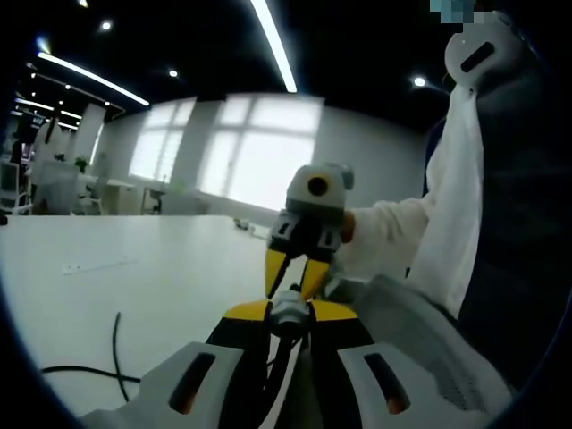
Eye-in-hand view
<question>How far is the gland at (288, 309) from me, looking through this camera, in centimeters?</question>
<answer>The camera is 9.1 cm from the gland at (288, 309).</answer>
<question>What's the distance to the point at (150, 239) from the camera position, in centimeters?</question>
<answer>71.3 cm.</answer>
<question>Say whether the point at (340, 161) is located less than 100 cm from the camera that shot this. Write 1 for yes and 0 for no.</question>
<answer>0</answer>
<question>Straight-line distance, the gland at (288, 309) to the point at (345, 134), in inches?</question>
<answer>Approximately 103.5 in.</answer>
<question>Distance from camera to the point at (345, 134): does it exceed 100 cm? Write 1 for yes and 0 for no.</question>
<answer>1</answer>
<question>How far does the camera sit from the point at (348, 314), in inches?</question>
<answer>That's 3.3 in.</answer>
